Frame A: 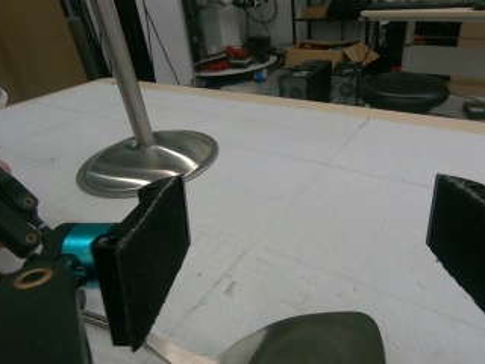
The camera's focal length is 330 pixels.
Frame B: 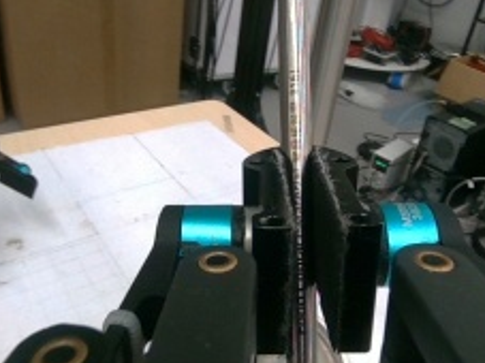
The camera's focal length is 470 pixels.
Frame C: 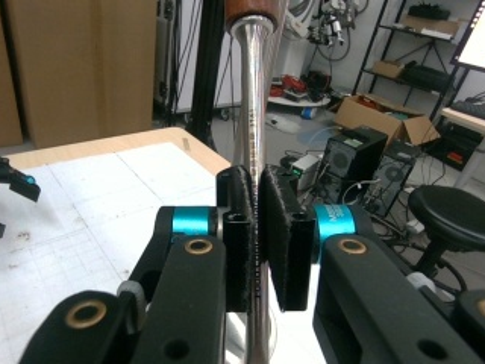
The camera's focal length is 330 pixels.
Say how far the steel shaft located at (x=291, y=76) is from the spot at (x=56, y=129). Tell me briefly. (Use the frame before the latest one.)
About 681 mm, straight-line.
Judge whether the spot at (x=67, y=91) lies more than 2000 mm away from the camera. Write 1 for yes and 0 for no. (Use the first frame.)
0
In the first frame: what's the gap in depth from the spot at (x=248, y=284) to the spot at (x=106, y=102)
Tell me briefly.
384 mm behind.
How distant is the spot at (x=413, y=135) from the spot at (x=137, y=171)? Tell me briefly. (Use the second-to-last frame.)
Approximately 2030 mm.
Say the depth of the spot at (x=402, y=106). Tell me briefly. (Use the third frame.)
Approximately 2795 mm.
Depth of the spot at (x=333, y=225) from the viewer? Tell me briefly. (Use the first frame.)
Maybe 236 mm.
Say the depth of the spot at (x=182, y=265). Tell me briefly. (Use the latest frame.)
Depth: 62 mm.
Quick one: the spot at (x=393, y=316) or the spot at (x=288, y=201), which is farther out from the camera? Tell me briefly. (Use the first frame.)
The spot at (x=288, y=201) lies farther out.
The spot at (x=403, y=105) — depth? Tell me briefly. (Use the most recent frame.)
Somewhere near 3063 mm.
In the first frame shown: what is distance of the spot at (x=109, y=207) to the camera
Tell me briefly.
About 299 mm from the camera.
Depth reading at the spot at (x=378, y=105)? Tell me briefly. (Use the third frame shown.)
The depth is 2689 mm.
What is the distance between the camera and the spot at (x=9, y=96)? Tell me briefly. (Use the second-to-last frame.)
It's about 2003 mm away.
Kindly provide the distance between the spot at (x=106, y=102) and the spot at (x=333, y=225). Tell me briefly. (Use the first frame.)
489 mm or so.
